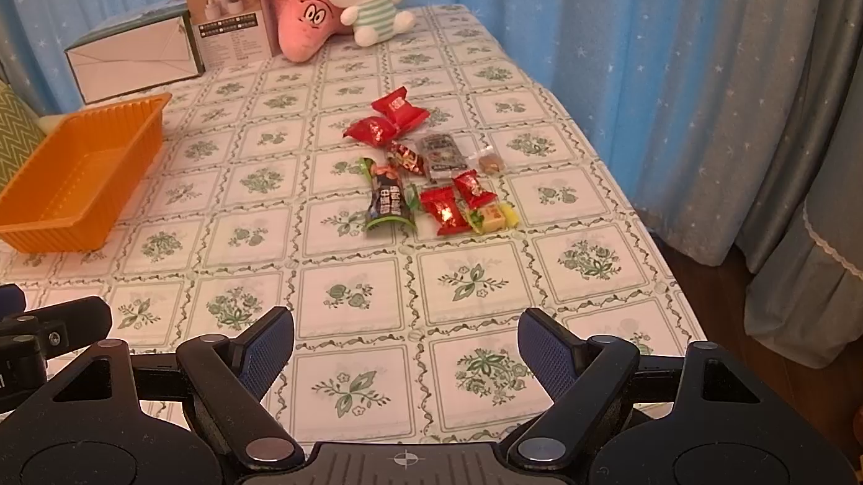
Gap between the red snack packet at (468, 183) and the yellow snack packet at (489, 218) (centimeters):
1.2
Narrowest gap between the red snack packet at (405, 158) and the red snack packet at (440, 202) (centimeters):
5.3
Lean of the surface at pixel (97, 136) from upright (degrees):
13
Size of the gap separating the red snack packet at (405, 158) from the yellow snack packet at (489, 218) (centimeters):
8.1
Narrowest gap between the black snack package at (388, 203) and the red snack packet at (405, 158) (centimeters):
1.0
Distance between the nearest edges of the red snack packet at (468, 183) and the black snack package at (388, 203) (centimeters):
4.8
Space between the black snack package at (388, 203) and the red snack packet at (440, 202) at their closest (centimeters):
1.2
